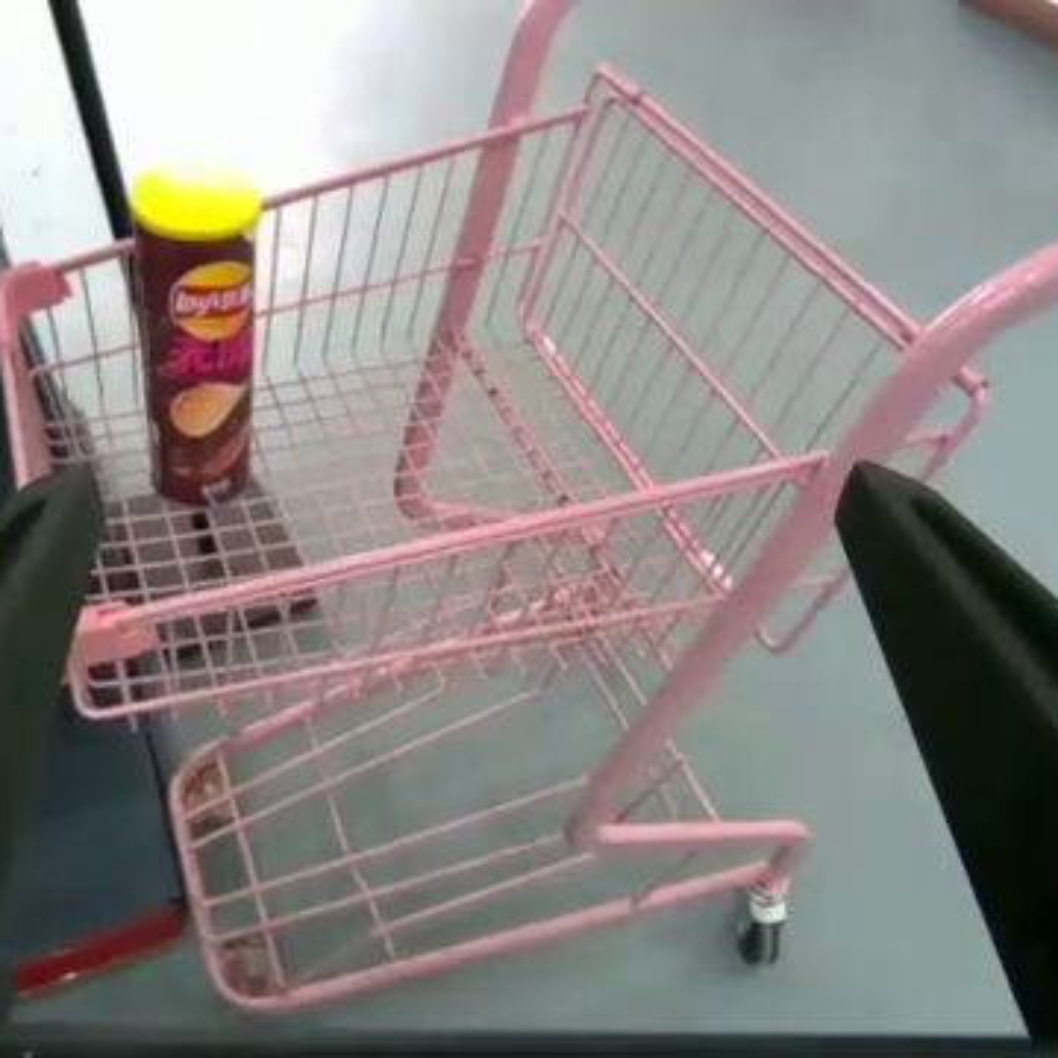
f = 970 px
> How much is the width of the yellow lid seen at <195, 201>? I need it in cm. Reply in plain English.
The true width of the yellow lid seen at <195, 201> is 6.6 centimetres.
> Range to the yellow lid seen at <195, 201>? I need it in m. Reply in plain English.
The z-distance from the camera to the yellow lid seen at <195, 201> is 0.506 metres.
